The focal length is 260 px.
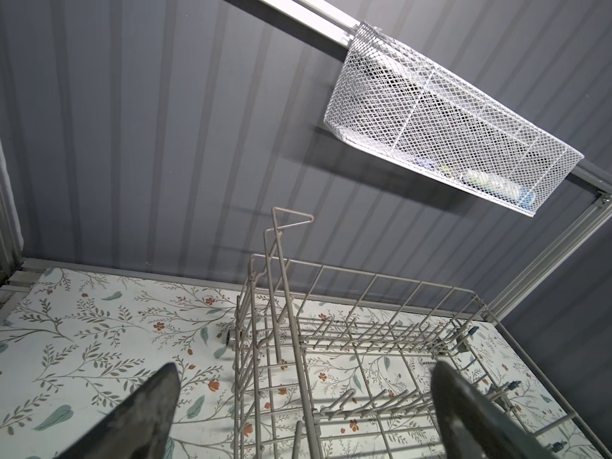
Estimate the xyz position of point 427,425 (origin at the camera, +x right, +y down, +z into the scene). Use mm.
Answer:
(215, 325, 456)

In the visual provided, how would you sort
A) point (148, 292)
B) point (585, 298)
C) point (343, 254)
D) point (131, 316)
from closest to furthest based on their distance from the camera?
point (131, 316) < point (148, 292) < point (343, 254) < point (585, 298)

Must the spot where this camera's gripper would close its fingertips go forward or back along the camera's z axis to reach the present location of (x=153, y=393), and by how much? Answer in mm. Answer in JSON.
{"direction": "back", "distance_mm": 17}

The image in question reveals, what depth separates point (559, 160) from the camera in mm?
382

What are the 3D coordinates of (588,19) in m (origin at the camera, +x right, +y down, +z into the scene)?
(0.443, -0.308, 0.404)

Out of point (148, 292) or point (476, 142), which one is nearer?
point (476, 142)

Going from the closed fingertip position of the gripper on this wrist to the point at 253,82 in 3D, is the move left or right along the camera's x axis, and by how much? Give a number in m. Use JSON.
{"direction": "left", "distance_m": 0.075}

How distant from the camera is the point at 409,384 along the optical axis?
509 mm

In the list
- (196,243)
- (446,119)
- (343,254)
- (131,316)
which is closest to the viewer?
(446,119)

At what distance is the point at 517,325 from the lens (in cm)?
78.2

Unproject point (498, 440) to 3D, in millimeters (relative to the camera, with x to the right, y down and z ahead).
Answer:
(47, 48, 63)

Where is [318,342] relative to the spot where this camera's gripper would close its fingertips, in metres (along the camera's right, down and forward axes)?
(0.024, 0.152, 0.397)

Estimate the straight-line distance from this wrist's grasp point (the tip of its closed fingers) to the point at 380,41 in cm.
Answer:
30.7

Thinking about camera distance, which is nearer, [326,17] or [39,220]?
[326,17]

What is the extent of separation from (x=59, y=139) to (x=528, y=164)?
677 millimetres

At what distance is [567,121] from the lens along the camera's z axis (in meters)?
0.502

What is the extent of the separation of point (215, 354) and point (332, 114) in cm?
38.8

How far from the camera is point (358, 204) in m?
0.520

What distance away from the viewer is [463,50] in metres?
0.393

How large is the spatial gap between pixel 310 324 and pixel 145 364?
289 mm

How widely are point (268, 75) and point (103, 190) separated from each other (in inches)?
12.34

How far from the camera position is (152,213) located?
1.472 feet

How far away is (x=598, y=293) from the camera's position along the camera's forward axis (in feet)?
2.080

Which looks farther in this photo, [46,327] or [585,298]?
[585,298]

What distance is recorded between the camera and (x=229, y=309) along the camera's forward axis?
0.488 metres

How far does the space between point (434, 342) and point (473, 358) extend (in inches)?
5.33

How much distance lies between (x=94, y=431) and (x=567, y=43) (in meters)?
0.680
